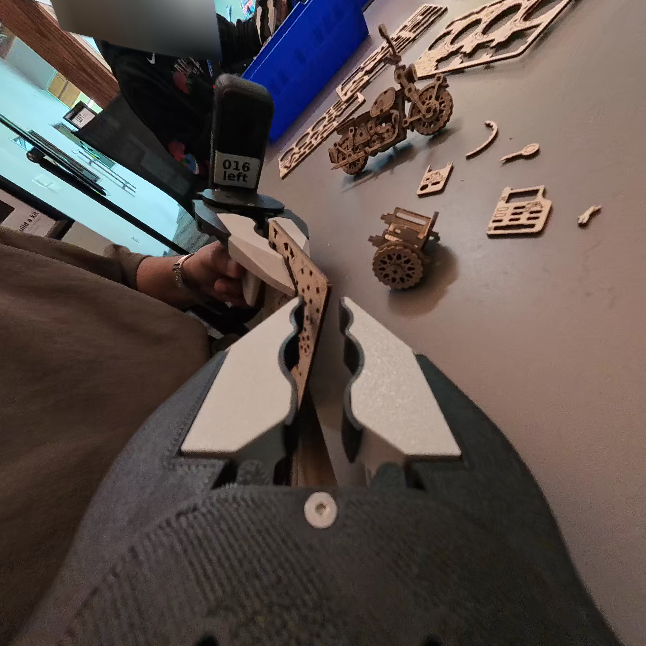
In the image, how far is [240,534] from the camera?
0.047 metres

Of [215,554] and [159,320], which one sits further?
[159,320]

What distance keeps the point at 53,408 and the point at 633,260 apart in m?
0.339

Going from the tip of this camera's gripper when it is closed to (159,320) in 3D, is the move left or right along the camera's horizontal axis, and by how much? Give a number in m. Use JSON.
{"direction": "left", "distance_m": 0.180}

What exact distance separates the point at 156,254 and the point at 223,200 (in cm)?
461.3

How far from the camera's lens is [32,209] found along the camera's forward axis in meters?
0.613

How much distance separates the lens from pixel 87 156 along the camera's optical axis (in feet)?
13.687

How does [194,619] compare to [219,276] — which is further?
[219,276]

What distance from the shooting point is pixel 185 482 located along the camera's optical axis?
58 millimetres

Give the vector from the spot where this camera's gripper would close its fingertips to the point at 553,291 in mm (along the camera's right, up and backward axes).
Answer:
(115, 1, 18)

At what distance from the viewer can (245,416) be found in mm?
72

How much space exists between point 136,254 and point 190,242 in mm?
3371

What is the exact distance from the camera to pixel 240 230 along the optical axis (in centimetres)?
19.4

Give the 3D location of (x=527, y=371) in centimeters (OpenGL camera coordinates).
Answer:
(9.6, -2.3, -12.7)

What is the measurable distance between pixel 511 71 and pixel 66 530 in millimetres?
455

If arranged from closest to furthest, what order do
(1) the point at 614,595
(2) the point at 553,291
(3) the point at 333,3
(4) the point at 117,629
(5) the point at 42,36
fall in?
(4) the point at 117,629 → (1) the point at 614,595 → (2) the point at 553,291 → (3) the point at 333,3 → (5) the point at 42,36

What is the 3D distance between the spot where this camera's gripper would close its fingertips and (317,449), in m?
0.102

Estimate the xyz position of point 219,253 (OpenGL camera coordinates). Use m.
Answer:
(-0.092, 0.061, -0.240)

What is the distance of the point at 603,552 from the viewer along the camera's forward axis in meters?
0.091

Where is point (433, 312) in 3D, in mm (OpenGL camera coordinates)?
(70, 6, -170)

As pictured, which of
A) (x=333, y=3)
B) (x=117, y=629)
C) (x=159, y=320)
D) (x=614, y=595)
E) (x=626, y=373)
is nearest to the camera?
(x=117, y=629)

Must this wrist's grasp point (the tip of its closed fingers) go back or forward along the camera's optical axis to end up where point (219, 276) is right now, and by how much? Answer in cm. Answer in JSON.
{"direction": "forward", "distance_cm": 11.1}

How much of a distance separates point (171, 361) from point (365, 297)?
20.2cm

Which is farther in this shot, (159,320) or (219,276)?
(159,320)

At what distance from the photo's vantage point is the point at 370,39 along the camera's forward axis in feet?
1.668

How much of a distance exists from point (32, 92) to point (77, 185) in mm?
5800

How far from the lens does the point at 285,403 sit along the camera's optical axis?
0.247ft
